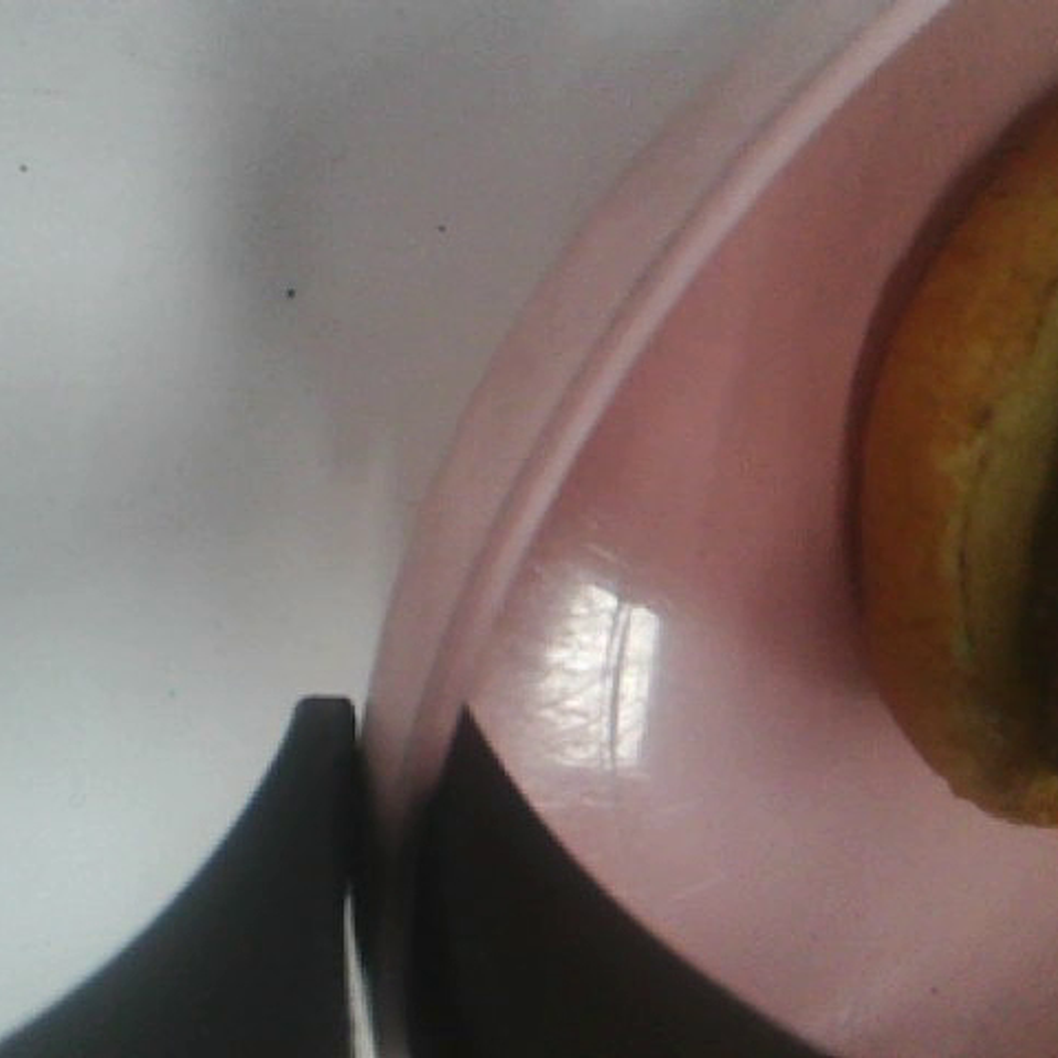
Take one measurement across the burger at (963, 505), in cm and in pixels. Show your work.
True size ≈ 7.0 cm
Edges: (963, 195), (963, 796)
Size in the image = 796 - 195 = 601 px
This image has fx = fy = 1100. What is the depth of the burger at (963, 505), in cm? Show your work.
Distance from the camera = focal length * true size / size in the image = 1100 * 7.0 / 601 = 12.8 cm
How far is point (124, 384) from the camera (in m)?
0.147
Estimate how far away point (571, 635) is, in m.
0.120
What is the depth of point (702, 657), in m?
0.129
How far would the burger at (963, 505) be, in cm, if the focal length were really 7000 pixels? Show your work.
Distance from the camera = focal length * true size / size in the image = 7000 * 7.0 / 601 = 81.5 cm
